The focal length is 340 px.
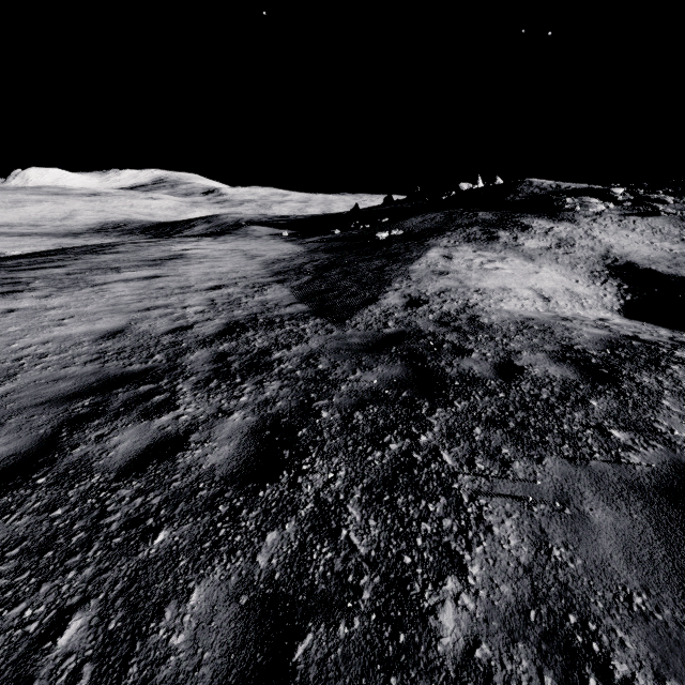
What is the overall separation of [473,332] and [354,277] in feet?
17.7

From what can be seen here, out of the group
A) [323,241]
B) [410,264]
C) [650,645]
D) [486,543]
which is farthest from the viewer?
[323,241]

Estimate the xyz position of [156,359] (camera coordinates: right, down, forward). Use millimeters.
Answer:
(-2857, 255, 5270)

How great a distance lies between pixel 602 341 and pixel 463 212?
2476 centimetres

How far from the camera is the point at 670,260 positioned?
14.7m

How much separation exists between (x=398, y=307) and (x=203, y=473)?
18.6 feet

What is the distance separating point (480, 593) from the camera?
71.6 inches

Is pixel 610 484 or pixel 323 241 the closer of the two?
pixel 610 484

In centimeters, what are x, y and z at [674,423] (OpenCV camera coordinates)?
(313, 76, 323)

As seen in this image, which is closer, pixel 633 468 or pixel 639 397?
pixel 633 468

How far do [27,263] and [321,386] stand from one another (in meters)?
14.2

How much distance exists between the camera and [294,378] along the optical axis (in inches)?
178

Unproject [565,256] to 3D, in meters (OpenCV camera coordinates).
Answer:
(9.77, -3.77, 15.00)

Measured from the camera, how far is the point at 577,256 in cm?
1512

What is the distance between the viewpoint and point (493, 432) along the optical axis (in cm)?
317

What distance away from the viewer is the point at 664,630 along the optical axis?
1.62 meters

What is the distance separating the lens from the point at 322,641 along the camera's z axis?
1639mm

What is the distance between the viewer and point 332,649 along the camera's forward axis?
161cm

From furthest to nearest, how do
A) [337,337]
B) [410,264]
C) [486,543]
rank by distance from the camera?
[410,264], [337,337], [486,543]

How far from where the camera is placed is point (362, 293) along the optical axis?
880 cm

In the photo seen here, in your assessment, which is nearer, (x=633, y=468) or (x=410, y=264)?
(x=633, y=468)

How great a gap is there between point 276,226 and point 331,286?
39.4m

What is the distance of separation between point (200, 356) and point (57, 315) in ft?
14.8
